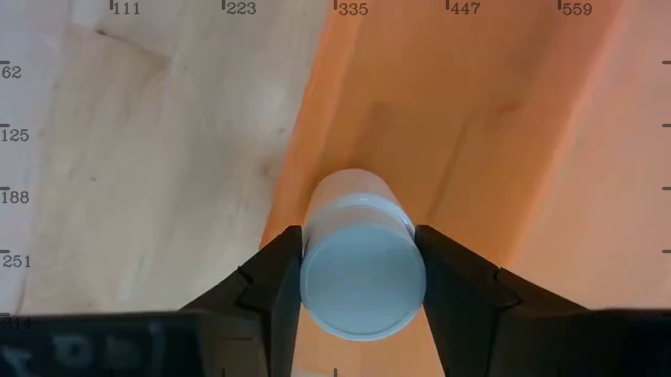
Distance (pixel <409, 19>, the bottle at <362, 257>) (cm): 10.8
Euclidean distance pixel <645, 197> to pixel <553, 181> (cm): 4.8
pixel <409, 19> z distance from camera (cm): 14.2
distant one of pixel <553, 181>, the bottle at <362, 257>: pixel <553, 181>
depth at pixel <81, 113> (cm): 14.7
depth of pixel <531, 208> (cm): 16.3
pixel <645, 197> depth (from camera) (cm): 16.3
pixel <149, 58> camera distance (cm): 14.3
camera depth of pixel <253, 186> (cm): 15.7
